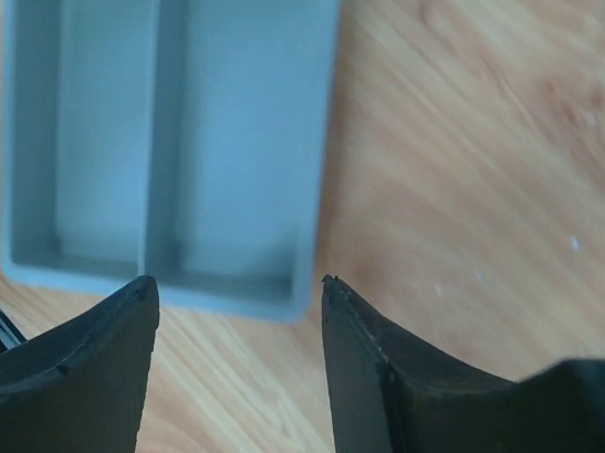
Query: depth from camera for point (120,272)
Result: I'd say 0.214 metres.
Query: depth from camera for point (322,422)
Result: I'd say 0.231 metres.
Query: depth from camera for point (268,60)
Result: I'd say 0.215 metres.
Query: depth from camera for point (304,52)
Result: I'd say 0.213 metres.
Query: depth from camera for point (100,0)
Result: I'd say 0.221 metres.
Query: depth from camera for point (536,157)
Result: I'd say 0.208 metres.
